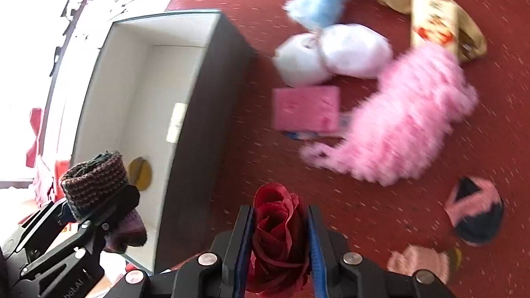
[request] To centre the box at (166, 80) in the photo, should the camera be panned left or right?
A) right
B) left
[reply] B)
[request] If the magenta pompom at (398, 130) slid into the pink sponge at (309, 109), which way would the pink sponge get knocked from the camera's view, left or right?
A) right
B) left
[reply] B)
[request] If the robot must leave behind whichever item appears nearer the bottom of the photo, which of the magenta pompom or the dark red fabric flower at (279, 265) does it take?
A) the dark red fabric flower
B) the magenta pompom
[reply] B)
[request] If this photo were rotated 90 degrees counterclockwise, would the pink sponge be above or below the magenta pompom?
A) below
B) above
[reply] A)
